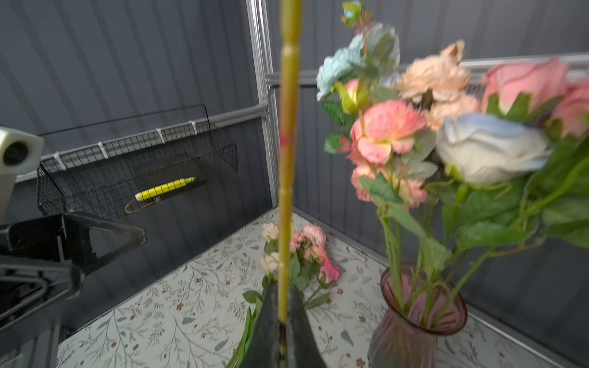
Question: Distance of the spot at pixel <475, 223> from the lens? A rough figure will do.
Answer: 207 mm

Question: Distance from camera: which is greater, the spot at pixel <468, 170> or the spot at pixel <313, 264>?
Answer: The spot at pixel <313, 264>

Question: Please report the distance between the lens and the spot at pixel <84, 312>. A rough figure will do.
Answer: 561 mm

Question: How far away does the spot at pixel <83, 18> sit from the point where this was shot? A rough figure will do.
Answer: 433 mm

